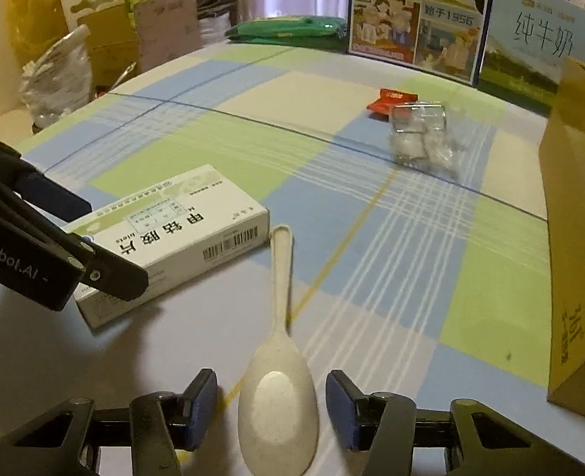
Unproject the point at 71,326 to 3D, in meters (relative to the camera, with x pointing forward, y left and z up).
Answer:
(0.182, 0.124, -0.047)

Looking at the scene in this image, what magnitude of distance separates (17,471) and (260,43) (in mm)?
707

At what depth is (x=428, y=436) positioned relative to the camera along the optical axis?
0.268 ft

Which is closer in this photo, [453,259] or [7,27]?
[453,259]

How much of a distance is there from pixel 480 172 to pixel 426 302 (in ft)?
0.607

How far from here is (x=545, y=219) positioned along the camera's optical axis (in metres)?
0.279

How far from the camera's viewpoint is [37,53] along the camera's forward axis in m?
1.146

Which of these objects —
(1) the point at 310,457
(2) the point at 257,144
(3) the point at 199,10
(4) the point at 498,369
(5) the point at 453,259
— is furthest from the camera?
(3) the point at 199,10

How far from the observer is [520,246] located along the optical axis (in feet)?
0.815

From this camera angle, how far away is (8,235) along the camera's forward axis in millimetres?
91

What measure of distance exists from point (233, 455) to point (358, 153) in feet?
0.900

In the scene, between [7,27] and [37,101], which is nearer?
[37,101]

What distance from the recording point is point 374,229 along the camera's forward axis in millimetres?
253

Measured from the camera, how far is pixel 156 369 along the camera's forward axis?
16.6cm

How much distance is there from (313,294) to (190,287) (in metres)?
0.069

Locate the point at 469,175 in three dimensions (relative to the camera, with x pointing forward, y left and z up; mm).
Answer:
(318, -162, 61)

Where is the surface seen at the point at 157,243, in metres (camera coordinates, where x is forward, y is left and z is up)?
(0.196, 0.072, -0.002)

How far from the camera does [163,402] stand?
9.0 centimetres

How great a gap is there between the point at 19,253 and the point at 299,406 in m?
0.110

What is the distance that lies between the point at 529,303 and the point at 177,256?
21.6 cm

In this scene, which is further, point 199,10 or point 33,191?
point 199,10

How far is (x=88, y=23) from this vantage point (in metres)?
1.020

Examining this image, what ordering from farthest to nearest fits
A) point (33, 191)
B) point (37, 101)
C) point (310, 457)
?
1. point (37, 101)
2. point (33, 191)
3. point (310, 457)
